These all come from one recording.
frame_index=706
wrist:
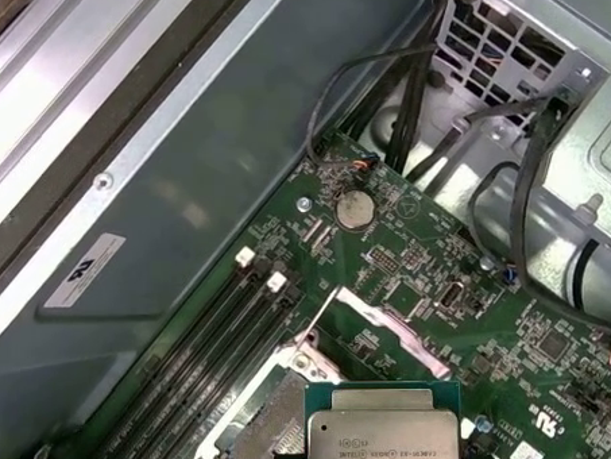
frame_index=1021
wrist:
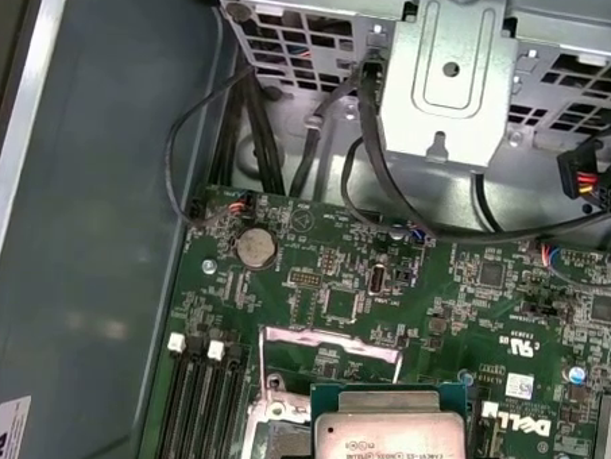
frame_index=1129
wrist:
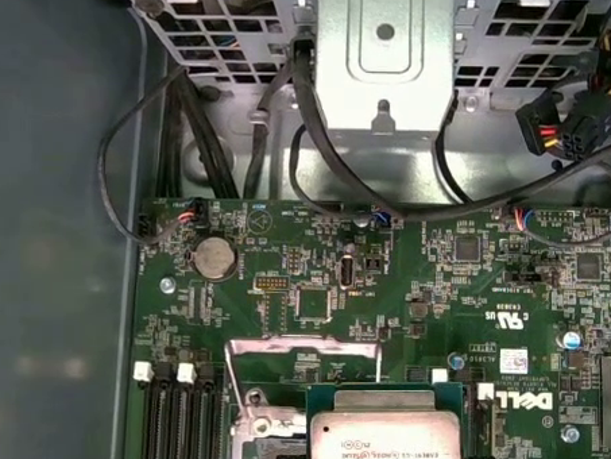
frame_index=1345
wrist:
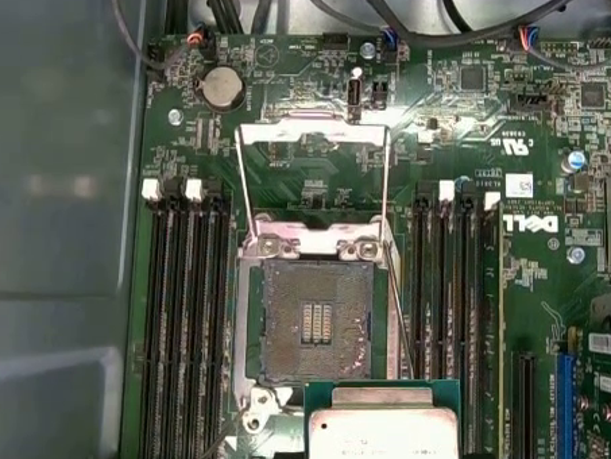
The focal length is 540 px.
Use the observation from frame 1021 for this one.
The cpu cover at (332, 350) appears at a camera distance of 0.272 m.
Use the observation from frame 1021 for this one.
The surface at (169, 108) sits 0.250 m from the camera.
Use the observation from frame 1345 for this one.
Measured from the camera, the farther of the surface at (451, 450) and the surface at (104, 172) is the surface at (104, 172).
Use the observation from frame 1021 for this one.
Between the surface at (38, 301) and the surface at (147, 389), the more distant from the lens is the surface at (147, 389).
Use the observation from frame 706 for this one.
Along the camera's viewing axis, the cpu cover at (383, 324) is 0.271 m out.
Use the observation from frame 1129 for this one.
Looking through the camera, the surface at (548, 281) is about 0.248 m away.
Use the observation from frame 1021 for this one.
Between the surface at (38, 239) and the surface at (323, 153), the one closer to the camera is the surface at (38, 239).
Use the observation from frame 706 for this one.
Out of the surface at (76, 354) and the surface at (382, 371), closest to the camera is the surface at (76, 354).
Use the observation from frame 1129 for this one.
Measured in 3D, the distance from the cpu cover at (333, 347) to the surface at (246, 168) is 0.105 m.
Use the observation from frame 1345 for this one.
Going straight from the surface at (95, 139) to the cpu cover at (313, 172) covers 0.097 m.
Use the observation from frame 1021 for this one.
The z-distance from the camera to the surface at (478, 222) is 0.286 m.
